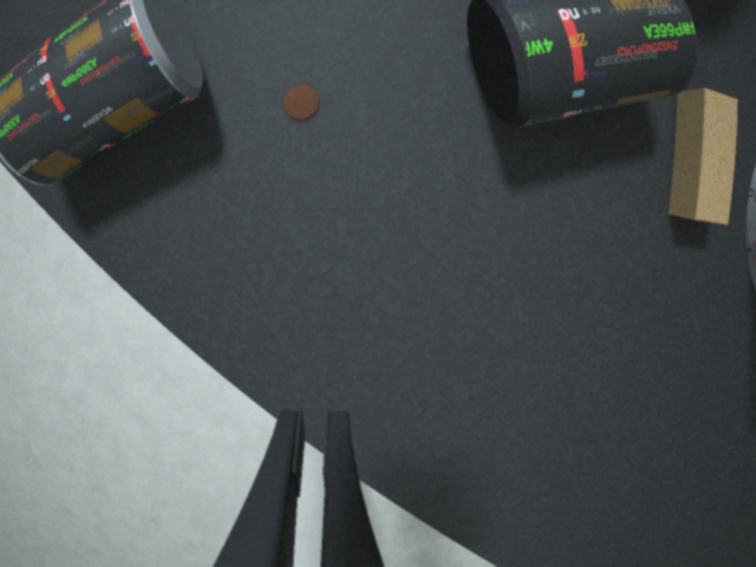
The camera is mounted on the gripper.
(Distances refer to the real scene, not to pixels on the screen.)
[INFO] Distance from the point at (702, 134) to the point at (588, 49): 11.9 centimeters
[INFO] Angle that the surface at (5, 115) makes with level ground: 1°
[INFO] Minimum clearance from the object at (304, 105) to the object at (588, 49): 9.0 centimeters
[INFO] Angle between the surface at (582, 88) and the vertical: 47°
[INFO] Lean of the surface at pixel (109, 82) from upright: 60°
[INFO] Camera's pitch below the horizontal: 75°
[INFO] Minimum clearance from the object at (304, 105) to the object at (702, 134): 23.3 centimeters
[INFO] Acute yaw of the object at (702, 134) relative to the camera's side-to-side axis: 86°
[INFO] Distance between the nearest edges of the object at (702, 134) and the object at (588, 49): 3.1 centimeters
